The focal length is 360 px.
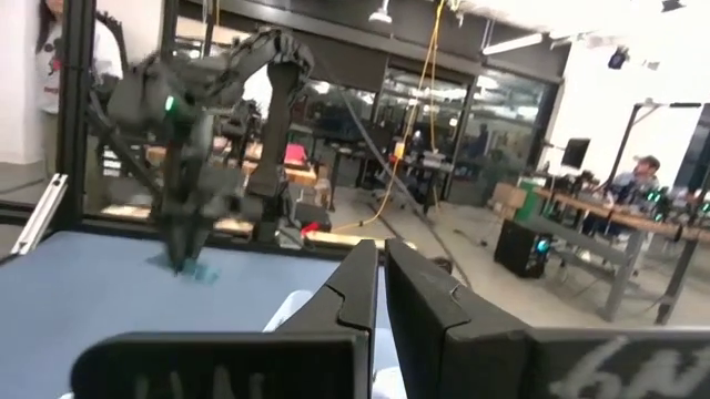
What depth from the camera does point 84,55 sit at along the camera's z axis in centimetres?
60.7

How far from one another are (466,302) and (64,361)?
0.47 metres

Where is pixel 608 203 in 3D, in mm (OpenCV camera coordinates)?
(2284, 53, 3199)

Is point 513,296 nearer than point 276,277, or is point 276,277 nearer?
point 276,277

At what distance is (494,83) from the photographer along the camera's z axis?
4565 mm

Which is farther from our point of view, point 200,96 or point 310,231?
point 310,231

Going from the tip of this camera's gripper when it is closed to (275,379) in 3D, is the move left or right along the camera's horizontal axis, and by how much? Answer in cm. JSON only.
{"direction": "left", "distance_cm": 1.8}

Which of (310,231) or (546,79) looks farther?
(546,79)

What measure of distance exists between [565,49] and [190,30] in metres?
4.45

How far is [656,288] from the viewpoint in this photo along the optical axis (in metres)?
3.10

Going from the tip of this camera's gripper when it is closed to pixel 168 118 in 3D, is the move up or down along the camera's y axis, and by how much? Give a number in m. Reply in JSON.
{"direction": "up", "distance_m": 0.106}

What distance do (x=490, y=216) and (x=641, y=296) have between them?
212.3 cm

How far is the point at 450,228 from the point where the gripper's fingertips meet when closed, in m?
4.33

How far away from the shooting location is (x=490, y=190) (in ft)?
16.03

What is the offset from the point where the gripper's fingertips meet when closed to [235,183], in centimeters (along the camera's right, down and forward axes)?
(-15.7, -3.6, 34.2)

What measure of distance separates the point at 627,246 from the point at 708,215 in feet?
2.14

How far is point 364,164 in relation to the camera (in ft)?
14.79

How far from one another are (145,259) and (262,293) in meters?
0.21

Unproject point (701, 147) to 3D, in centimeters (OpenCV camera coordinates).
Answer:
(338.2, -48.0, 346.9)

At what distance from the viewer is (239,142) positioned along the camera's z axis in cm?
172.2

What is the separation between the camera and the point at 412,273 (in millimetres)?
80

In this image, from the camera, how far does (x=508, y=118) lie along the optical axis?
4.71 meters

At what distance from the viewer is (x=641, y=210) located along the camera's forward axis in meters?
3.01

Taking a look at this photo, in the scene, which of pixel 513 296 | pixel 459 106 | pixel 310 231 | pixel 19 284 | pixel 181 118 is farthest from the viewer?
pixel 459 106

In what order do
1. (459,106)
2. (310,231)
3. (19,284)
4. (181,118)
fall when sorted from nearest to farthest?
(181,118), (19,284), (310,231), (459,106)

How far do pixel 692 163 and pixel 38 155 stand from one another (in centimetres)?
617.2

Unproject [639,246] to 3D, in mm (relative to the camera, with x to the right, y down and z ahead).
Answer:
(2215, 380, 2761)
